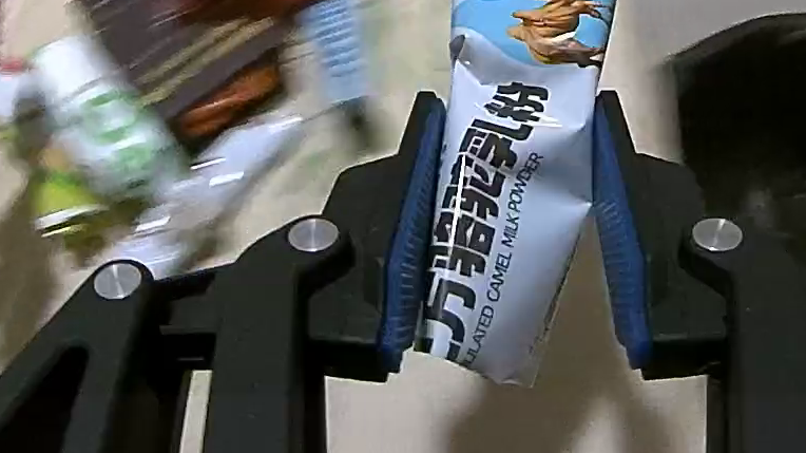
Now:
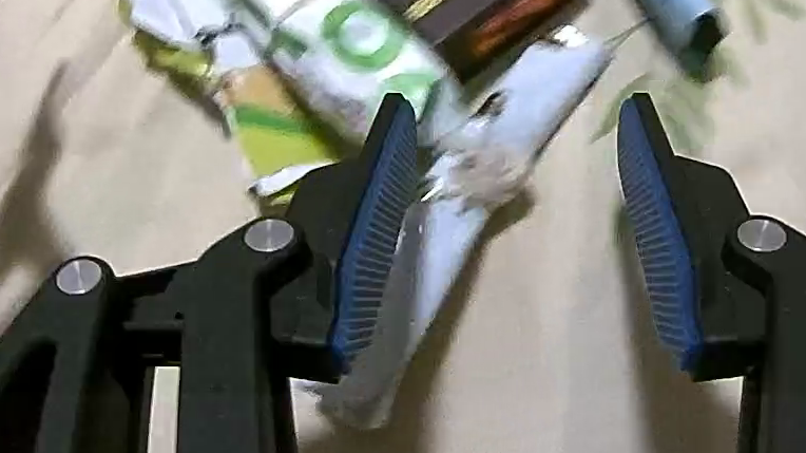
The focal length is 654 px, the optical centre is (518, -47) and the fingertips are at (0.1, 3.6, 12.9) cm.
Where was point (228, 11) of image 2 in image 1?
[40, 99]
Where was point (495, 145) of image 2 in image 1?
[198, 197]
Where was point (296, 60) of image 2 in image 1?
[67, 136]
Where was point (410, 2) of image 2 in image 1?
[150, 91]
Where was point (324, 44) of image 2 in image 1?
[83, 124]
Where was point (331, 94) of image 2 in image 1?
[81, 161]
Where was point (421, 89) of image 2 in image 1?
[147, 156]
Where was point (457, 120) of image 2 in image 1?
[174, 179]
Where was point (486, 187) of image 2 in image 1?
[188, 228]
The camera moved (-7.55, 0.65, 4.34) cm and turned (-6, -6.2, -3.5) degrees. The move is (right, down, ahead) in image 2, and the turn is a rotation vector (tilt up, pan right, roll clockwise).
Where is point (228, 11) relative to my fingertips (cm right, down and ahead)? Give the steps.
In image 1: (40, 99)
Lens distortion: too large to triangulate
Estimated depth ≈ 16.4 cm
Right of the camera ≈ -7.9 cm
Down from the camera ≈ 1.6 cm
Offset = (right, down, depth) - fingertips = (-7.9, 1.6, 16.4) - (0.1, 3.6, 12.9) = (-8.0, -2.0, 3.5) cm
Would the fingertips close on that exact spot? no
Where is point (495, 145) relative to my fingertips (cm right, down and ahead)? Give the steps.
In image 1: (198, 197)
Lens distortion: too large to triangulate
Estimated depth ≈ 14.2 cm
Right of the camera = (x - centre x) · depth / focal length = (495 - 518) · 14.2 / 654 = -0.5 cm
Down from the camera = (y - centre y) · depth / focal length = (145 - (-47)) · 14.2 / 654 = 4.2 cm
Offset = (right, down, depth) - fingertips = (-0.5, 4.2, 14.2) - (0.1, 3.6, 12.9) = (-0.6, 0.6, 1.3) cm
Would the fingertips close on that exact spot? maybe
